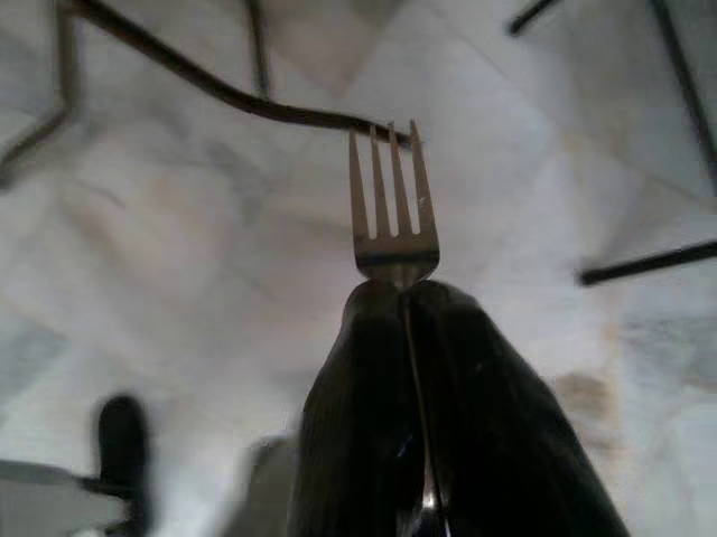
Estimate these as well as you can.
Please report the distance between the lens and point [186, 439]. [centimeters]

Around 59.9 centimeters.

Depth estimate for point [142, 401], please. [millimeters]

Around 608 millimeters.

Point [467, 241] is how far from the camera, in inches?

Around 25.9 inches.

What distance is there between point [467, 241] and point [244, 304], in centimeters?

Around 33.4 centimeters.

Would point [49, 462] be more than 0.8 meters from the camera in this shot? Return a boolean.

False

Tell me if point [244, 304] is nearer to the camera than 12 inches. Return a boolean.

False

